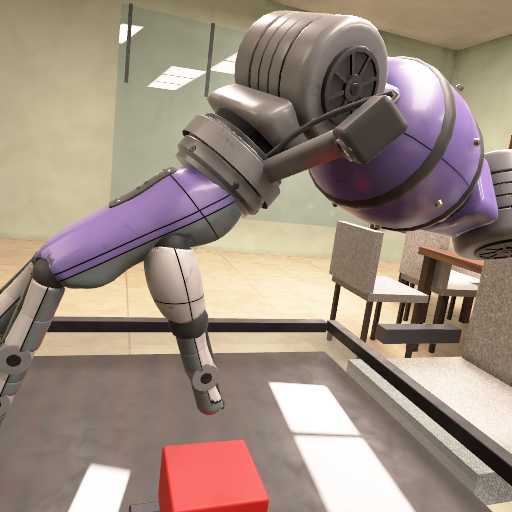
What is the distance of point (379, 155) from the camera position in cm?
26.8

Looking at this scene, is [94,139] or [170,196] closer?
[170,196]

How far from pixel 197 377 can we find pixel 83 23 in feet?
18.33

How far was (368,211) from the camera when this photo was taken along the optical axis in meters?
0.31

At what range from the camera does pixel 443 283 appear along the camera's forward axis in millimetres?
2886

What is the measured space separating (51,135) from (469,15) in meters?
5.10

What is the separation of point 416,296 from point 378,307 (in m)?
0.47

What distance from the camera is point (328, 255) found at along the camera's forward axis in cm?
634.0

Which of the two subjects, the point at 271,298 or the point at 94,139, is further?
the point at 94,139

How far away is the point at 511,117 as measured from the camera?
5307mm

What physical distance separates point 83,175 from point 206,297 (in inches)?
101.09

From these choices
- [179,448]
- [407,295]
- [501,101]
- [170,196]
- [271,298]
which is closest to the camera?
[170,196]

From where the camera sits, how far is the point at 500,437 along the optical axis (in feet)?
3.26

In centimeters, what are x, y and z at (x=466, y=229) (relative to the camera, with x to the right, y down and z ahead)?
(20.0, -2.5, 40.2)

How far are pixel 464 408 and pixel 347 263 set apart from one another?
163.7 centimetres

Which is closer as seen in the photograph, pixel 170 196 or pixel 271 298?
pixel 170 196

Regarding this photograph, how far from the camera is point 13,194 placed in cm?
492.2

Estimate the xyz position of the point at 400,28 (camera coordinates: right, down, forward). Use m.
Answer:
(1.933, -3.043, 5.664)

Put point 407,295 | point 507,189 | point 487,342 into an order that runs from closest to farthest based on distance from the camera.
point 507,189, point 487,342, point 407,295

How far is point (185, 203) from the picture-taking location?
0.21 m

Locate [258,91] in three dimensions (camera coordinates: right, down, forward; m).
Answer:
(0.001, -0.091, 0.235)

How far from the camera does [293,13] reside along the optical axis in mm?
238

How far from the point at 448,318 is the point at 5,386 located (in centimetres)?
417.1
